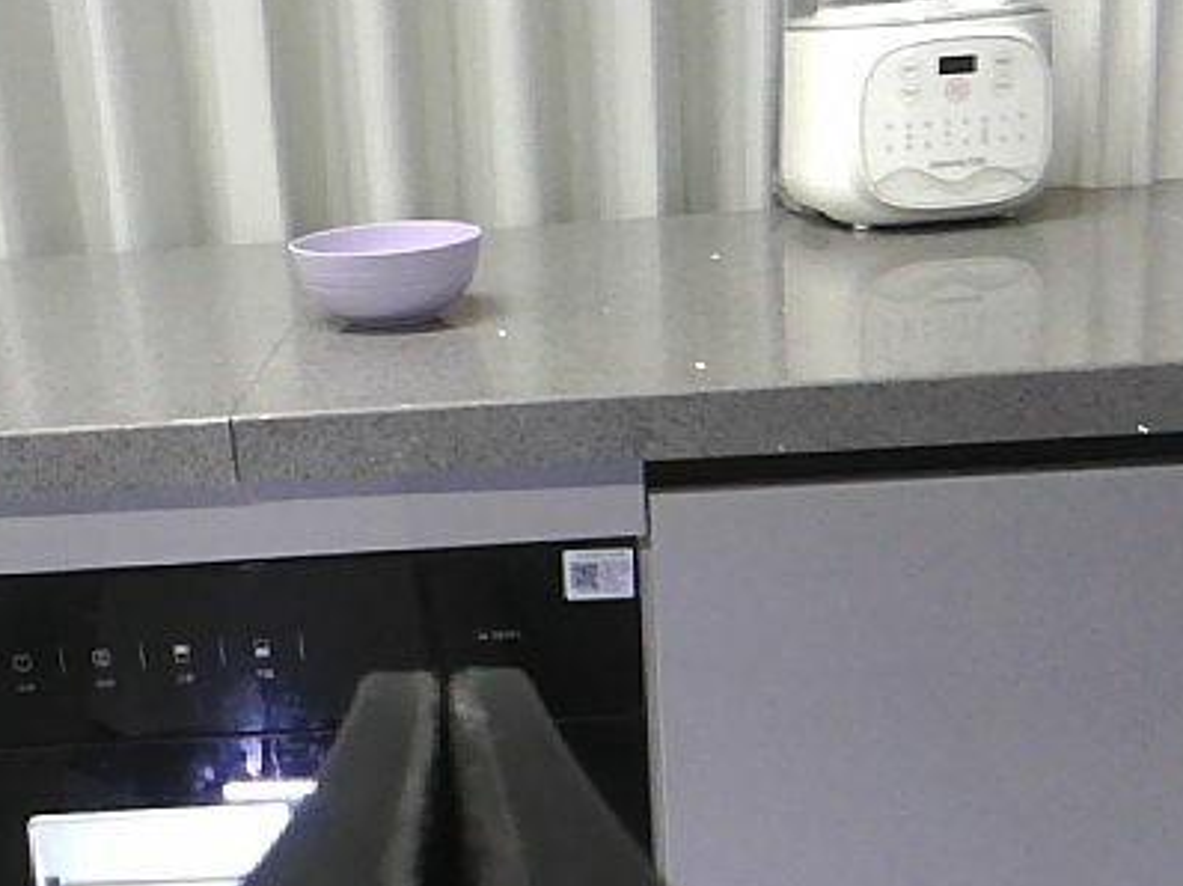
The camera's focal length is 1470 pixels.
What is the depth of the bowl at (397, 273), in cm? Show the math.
True size ≈ 11.4 cm
Endpoints: (298, 273), (471, 273)
Apparent size = 471 - 298 = 173 px
Distance = focal length · true size / apparent size = 1470 · 11.4 / 173 = 96.9 cm
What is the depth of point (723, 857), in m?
0.877
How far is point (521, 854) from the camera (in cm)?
8.8
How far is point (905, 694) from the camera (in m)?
0.834
